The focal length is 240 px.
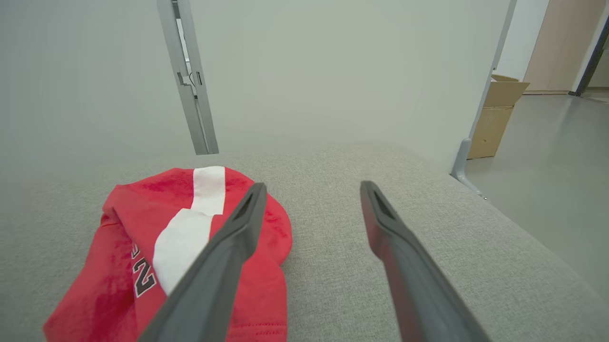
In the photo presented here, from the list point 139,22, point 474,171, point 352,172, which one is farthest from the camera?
point 474,171

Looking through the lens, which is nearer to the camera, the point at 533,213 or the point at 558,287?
the point at 558,287

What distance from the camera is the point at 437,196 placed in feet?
1.17

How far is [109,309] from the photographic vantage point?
164 mm

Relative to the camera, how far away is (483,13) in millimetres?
703

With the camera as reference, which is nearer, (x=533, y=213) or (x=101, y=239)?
(x=101, y=239)

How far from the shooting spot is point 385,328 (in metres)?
0.20

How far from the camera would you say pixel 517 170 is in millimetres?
1246

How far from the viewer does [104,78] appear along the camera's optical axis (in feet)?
2.12

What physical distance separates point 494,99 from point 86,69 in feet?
5.62

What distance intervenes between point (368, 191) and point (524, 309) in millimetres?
251

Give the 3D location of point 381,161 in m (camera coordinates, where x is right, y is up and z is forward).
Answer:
(0.151, 0.018, 0.459)

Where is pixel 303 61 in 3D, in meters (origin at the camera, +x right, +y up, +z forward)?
(-0.002, 0.327, 0.704)

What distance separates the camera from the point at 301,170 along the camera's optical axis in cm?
41.7

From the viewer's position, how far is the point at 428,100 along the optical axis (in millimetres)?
822

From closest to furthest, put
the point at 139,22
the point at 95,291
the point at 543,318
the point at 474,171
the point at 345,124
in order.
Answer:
the point at 95,291 → the point at 543,318 → the point at 139,22 → the point at 345,124 → the point at 474,171

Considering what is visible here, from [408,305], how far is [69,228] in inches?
15.39

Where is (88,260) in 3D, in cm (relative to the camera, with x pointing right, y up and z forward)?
(-18.3, -7.6, 19.2)

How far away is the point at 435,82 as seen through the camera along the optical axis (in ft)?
2.60

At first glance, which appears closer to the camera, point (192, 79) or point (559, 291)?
point (559, 291)

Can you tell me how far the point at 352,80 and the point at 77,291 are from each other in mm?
770

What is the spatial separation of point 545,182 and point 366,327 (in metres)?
1.49

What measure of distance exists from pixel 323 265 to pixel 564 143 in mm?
2218
